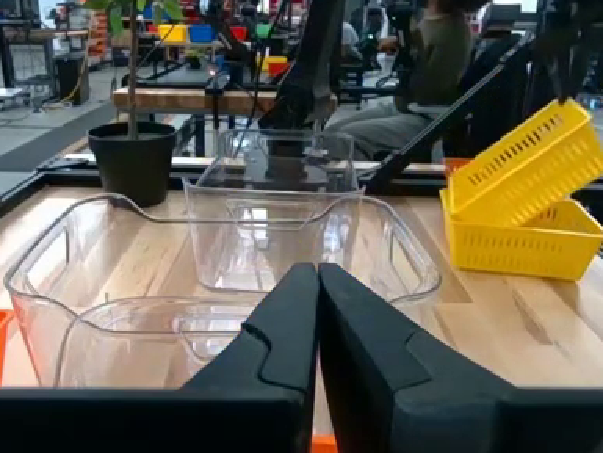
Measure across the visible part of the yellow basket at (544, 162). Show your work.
Actual size ≈ 16.3 cm
Edges: (459, 220), (592, 127)
Apparent size = √((592 − 459)² + (220 − 127)²) = 162 px
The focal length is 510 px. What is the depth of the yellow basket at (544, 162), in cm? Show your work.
Depth = focal length × actual size / apparent size = 510 × 16.3 / 162 = 51.3 cm
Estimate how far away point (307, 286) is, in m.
0.091
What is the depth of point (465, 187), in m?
0.636
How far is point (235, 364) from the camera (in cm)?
6.3
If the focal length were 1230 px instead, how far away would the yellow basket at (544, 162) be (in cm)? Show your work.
Depth = focal length × actual size / apparent size = 1230 × 16.3 / 162 = 123.8 cm
